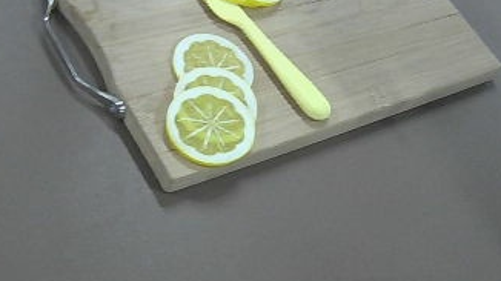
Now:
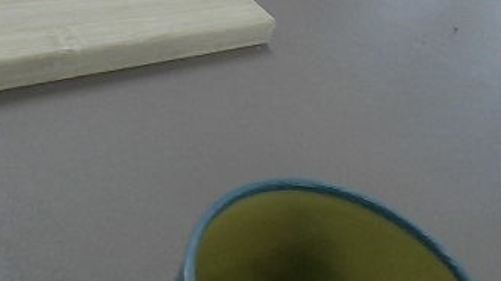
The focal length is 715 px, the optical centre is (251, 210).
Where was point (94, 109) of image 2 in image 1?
[393, 145]
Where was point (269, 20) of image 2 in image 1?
[498, 66]
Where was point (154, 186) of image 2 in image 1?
[432, 204]
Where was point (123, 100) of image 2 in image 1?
[408, 137]
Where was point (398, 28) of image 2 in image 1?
out of view
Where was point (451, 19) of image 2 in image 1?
out of view
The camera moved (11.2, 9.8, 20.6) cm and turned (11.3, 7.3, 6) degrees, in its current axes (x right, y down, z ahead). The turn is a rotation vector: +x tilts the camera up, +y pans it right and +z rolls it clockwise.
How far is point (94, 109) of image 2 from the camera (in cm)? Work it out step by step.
Same point in image 1: (393, 145)
Lens distortion: small
Corrected for the turn = (393, 145) rotated by (-11.3, -7.3, -6) degrees = (300, 277)
Parallax in x = 300 − 94 = 206 px
Pixels from centre = 300 − 251 = 49 px
Depth = (focal length × move right − pixels from centre × move ahead) / parallax = (715 × 11.2 − 49 × 20.6) / 206 = (8008 − 1009.4) / 206 = 6998.6 / 206 = 34.0 cm
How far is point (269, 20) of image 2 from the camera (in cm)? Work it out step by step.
Same point in image 1: (498, 66)
Lens distortion: small
Corrected for the turn = (498, 66) rotated by (-11.3, -7.3, -6) degrees = (387, 192)
Parallax in y = 192 − 20 = 172 px
Pixels from centre = 192 − 210 = -18 px
Depth = (focal length × move down − pixels from centre × move ahead) / parallax = (715 × 9.8 − (-18) × 20.6) / 172 = (7007 − (-370.8)) / 172 = 7377.8 / 172 = 42.9 cm
